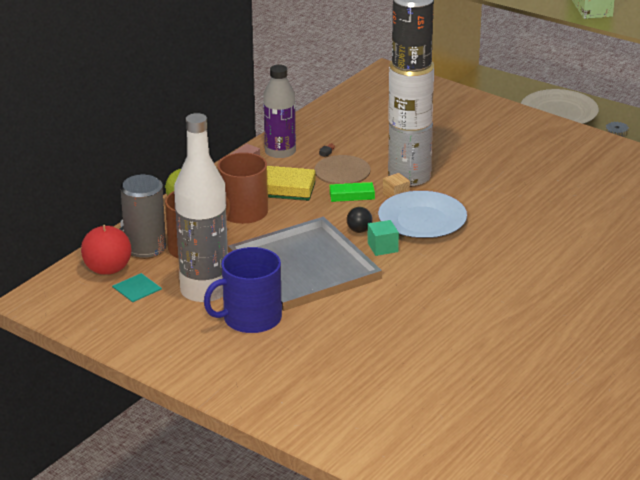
I want to know how far the mug located at 249,290 is from the camera. Report lengths in cm. Around 259 cm.
Estimate the distance that separates the can located at 410,154 and the cube located at 383,237. Report lengths in cm. Around 22 cm.
From the camera, how far is the cube located at 383,237 in cm? Around 279 cm.
distance from camera to the bottle located at 279,114 in cm? Around 302 cm.
which one closer to camera, the surface at 55,191 or the surface at 115,353? The surface at 115,353.
Determine whether the can located at 410,154 is positioned at a distance of less than 700 cm from the camera. Yep.
What is the distance between the surface at 318,171 and the mug located at 249,290, measured point to point in cm? Around 49 cm.
